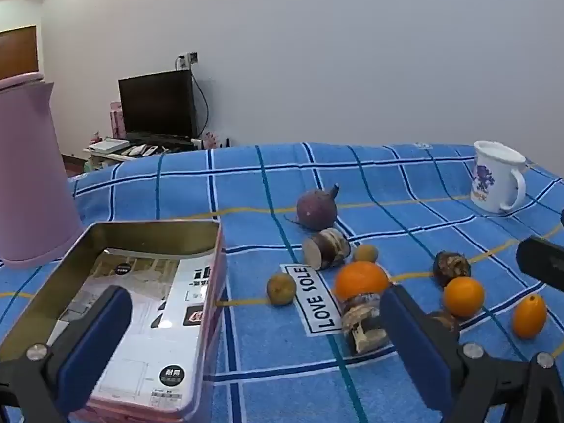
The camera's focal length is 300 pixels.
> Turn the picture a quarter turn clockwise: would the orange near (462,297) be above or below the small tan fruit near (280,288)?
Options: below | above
below
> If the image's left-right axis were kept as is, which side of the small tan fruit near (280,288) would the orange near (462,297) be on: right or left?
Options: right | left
right
